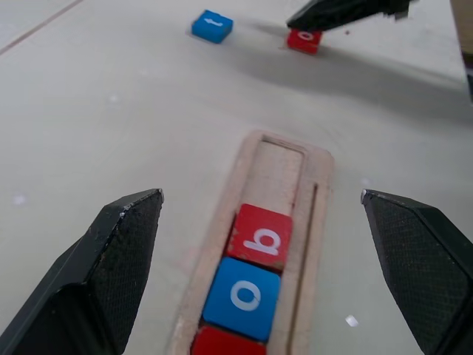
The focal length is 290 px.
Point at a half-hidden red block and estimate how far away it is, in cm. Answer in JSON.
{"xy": [306, 42], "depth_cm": 27.8}
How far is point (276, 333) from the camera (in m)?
0.135
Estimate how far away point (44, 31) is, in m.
0.241
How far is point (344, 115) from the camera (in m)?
0.236
